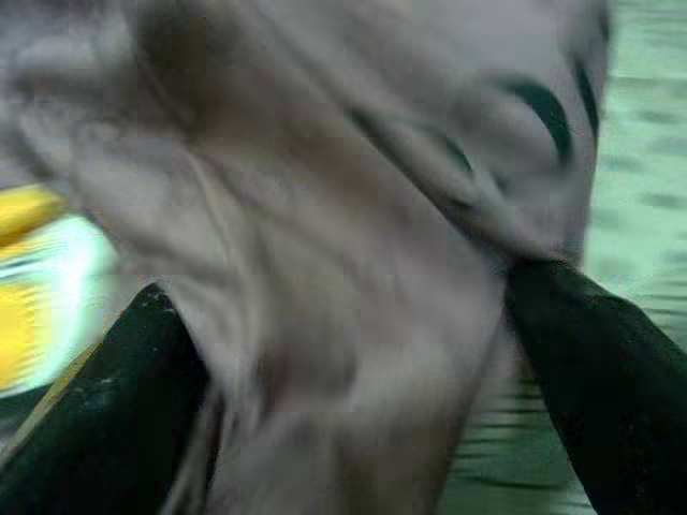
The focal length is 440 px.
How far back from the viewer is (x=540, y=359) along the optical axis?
0.08 m

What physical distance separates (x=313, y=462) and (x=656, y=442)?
0.165 ft

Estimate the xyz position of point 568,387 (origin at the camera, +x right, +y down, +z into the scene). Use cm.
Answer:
(3.9, 2.3, 7.7)

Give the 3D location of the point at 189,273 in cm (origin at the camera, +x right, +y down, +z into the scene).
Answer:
(-2.6, 0.3, 7.3)

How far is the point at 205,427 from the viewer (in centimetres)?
7.4

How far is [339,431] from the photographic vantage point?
74mm

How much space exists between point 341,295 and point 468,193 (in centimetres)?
3.5

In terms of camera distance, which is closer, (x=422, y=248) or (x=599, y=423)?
(x=599, y=423)

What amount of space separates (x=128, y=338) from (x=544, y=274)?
0.08m

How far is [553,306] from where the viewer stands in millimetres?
81

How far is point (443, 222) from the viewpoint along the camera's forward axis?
9.2 cm

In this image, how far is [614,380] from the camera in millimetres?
65

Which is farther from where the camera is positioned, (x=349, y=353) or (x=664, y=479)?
(x=349, y=353)

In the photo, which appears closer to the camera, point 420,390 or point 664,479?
point 664,479

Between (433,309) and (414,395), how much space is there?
0.057ft

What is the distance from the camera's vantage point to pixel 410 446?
0.08m

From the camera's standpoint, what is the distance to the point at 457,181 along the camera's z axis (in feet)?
0.30

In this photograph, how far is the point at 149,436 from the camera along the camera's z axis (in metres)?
0.07

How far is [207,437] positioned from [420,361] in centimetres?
4.0

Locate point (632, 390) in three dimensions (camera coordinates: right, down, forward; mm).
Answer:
(41, 19, 62)

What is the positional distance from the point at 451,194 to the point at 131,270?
0.219 feet
